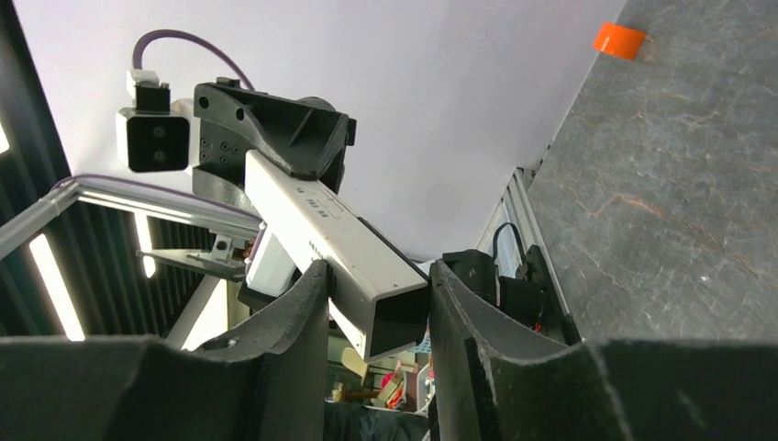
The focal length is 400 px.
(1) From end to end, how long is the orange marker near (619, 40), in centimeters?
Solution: 5.0cm.
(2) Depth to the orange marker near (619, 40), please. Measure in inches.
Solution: The depth is 18.6in.
